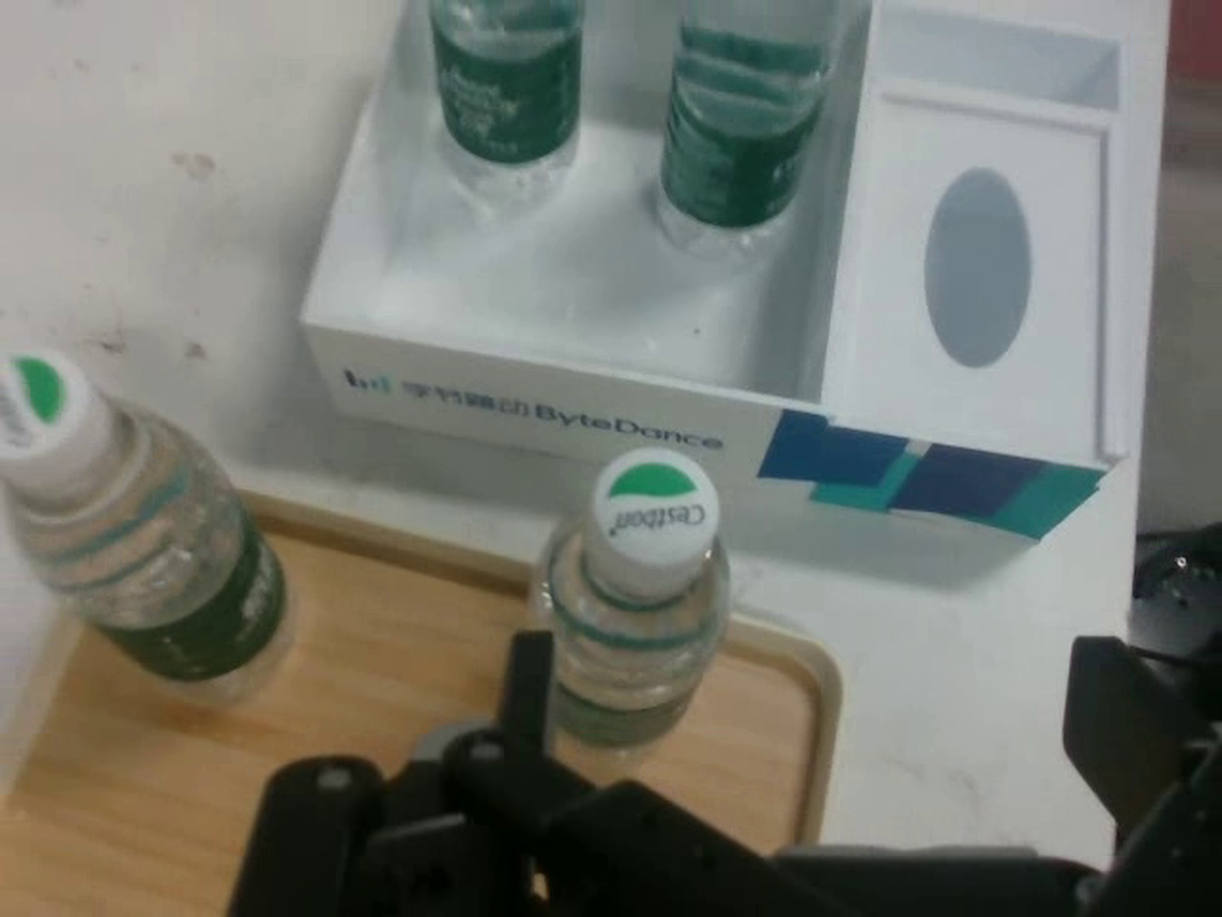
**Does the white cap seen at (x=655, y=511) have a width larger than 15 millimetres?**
Yep.

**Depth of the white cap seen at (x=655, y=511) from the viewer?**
11.0 inches.

